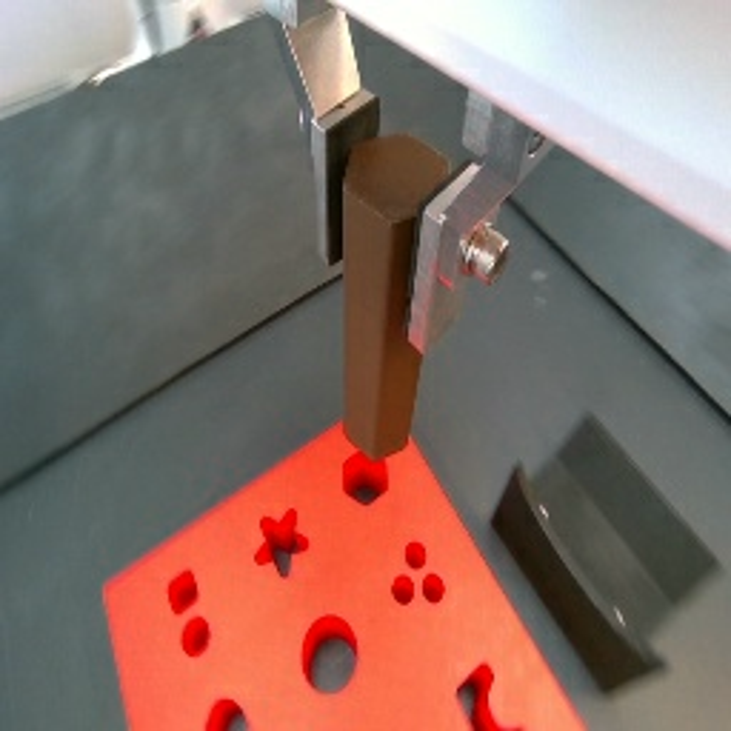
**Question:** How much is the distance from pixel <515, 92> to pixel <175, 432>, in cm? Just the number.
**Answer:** 39.7

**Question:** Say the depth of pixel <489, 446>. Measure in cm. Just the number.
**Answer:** 39.9

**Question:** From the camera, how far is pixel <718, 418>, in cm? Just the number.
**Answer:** 40.7

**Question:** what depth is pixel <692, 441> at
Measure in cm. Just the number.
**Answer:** 39.7

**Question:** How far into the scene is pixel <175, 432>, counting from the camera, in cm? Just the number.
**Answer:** 41.1

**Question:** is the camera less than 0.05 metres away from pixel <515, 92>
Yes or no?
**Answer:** No.

